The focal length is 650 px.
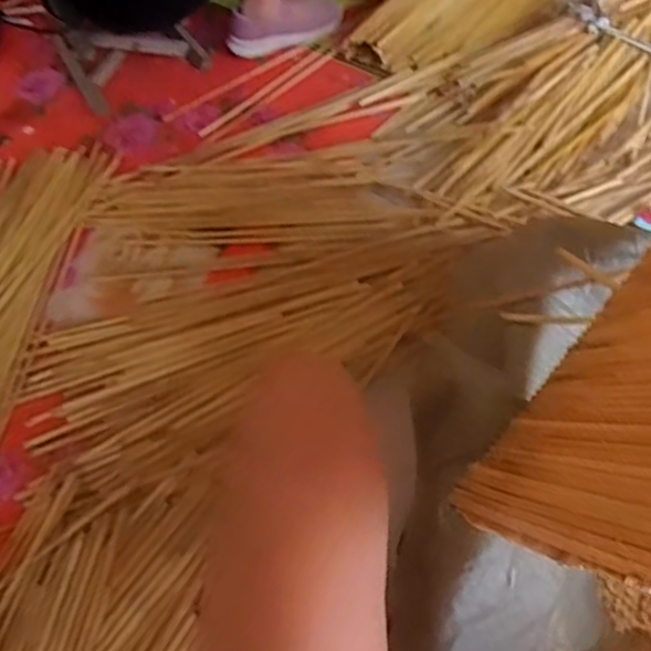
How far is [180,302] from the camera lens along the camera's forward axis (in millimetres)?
1090

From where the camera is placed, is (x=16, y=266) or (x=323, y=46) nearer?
(x=16, y=266)

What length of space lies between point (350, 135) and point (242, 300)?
15.47 inches

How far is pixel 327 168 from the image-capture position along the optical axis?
118.6cm

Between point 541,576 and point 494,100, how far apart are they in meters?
0.89

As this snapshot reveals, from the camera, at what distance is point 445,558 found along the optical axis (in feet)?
1.92

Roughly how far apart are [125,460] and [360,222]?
53.0 cm

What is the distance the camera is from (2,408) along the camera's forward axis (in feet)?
3.33

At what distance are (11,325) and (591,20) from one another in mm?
1167

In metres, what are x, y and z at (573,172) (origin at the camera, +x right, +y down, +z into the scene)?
(0.432, -0.266, 1.101)

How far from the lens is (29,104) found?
1323mm

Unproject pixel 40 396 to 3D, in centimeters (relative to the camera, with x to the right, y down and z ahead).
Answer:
(-42.5, 10.3, 101.3)

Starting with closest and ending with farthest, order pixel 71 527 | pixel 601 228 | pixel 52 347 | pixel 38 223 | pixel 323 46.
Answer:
pixel 601 228 → pixel 71 527 → pixel 52 347 → pixel 38 223 → pixel 323 46

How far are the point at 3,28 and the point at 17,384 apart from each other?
87.3cm

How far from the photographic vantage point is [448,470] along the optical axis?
63.3cm

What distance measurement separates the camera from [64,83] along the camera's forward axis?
137.7 cm

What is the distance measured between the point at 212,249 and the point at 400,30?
59.8cm

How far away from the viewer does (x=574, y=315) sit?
696mm

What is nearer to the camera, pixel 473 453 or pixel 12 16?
pixel 473 453

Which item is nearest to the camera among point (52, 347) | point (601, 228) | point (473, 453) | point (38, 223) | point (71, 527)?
point (473, 453)

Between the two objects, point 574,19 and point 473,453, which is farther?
point 574,19

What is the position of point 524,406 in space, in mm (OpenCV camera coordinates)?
(187, 75, 611)

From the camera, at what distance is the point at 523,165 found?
1.11 metres
